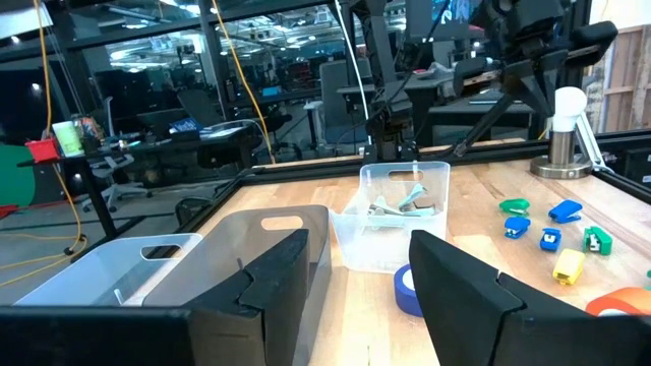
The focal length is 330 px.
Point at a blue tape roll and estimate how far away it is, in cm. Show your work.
Location: (403, 281)
Endpoints: (399, 270), (410, 314)
Size in pixels = sqrt((410 - 399)^2 + (314 - 270)^2) = 45 px
Real size: about 5.0 cm
Depth = focal length * real size / size in pixels = 330 * 5.0 / 45 = 36.7 cm
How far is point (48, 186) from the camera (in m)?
3.60
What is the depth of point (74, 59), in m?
3.43
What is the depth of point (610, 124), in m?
2.44
